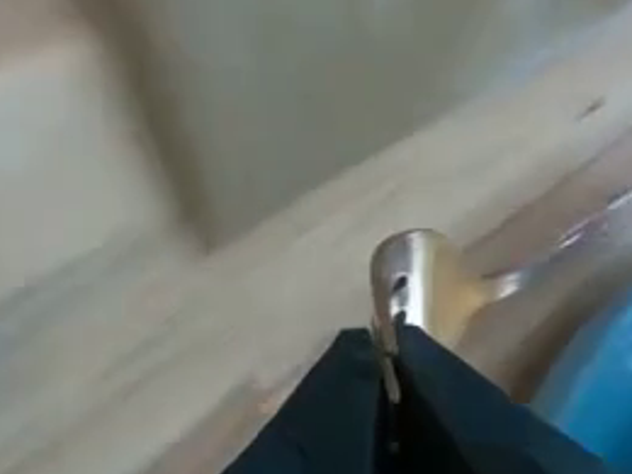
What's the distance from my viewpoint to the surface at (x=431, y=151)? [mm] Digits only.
230
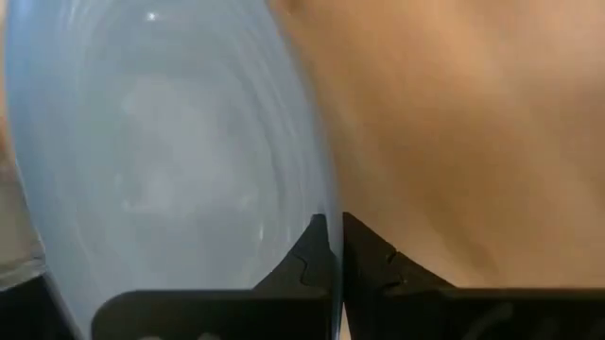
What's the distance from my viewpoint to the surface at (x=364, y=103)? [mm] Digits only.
113
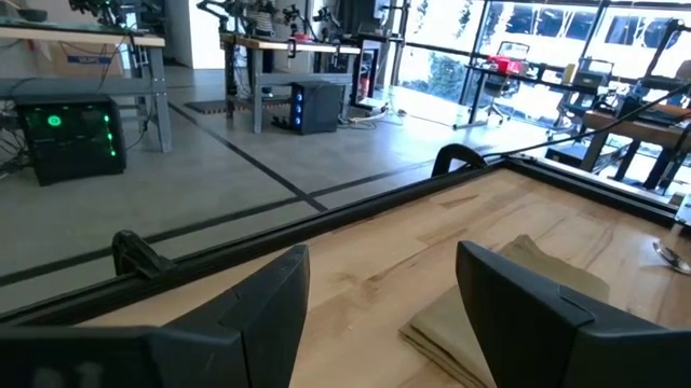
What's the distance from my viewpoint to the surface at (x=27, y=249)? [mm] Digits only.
1551
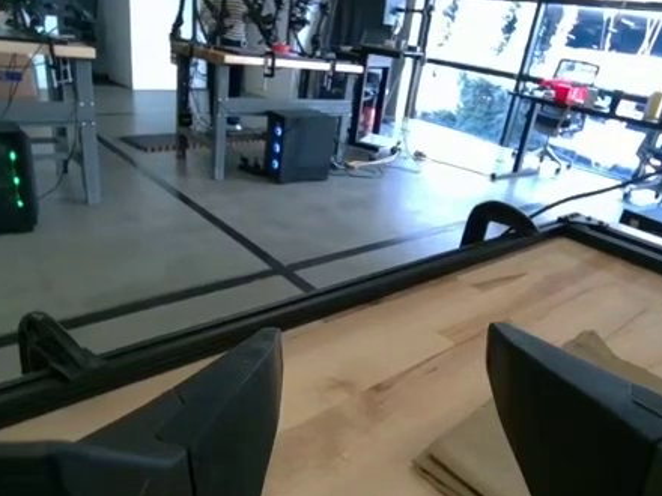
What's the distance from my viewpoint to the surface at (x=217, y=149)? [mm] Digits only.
3433
